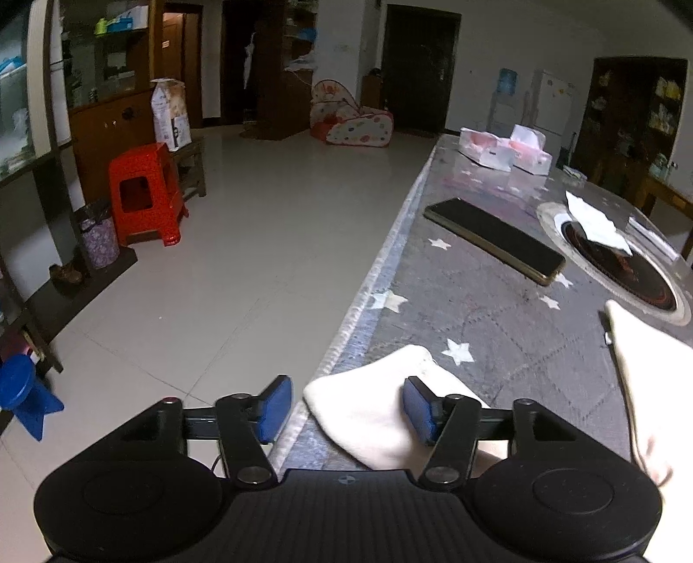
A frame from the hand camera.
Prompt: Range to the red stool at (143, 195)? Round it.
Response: 132cm.

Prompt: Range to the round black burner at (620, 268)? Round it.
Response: 34cm.

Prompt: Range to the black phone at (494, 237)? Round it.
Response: 31cm.

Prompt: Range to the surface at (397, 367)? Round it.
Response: 17cm.

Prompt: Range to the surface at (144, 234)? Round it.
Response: 149cm.

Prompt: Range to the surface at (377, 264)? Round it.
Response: 27cm.

